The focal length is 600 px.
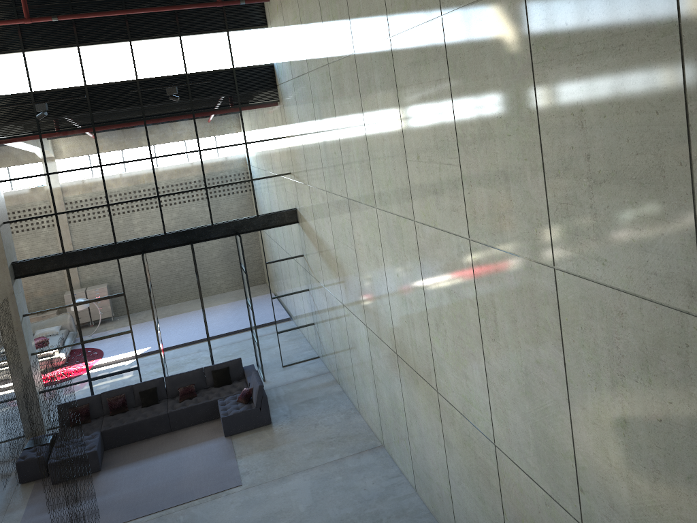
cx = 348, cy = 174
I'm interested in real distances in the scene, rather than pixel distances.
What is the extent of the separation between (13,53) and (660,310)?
13061mm

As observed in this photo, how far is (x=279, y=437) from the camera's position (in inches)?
455

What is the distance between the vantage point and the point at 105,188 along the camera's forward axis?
1329 centimetres

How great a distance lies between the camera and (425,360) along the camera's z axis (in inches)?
314

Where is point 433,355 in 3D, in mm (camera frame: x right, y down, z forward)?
(1098, 2334, 7680)

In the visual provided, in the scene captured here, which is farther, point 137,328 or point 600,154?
point 137,328

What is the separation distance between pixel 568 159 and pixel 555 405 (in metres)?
2.25

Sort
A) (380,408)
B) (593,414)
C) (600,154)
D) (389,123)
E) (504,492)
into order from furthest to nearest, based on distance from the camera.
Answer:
(380,408)
(389,123)
(504,492)
(593,414)
(600,154)

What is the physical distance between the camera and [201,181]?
45.7 feet

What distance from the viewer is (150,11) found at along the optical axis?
12712mm

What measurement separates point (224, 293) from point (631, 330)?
63.4 feet

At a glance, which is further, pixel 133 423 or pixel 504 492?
pixel 133 423

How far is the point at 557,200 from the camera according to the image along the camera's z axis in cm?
467

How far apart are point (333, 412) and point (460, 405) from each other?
5.74 m

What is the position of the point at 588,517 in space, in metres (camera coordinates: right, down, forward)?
(2.01, 2.87, 5.00)

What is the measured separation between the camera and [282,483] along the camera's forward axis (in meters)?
10.1

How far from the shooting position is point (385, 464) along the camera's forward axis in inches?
402

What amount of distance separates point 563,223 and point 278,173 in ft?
34.1

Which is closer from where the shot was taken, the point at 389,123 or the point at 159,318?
the point at 389,123

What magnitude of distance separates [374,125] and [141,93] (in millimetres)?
7208

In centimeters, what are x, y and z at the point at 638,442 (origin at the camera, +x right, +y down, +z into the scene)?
(206, 191, 425)

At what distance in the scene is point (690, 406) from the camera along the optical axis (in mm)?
3735

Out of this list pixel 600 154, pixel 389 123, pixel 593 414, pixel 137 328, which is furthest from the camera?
pixel 137 328
